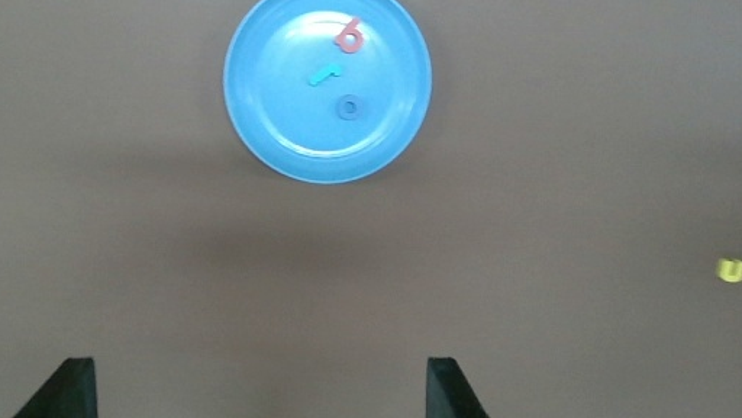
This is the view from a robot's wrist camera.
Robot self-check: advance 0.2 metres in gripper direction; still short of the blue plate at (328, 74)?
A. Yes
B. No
A
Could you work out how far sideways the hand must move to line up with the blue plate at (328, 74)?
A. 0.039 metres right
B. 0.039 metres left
A
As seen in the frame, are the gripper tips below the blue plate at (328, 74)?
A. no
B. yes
B
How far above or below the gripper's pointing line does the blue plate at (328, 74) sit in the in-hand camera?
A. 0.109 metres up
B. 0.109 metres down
A
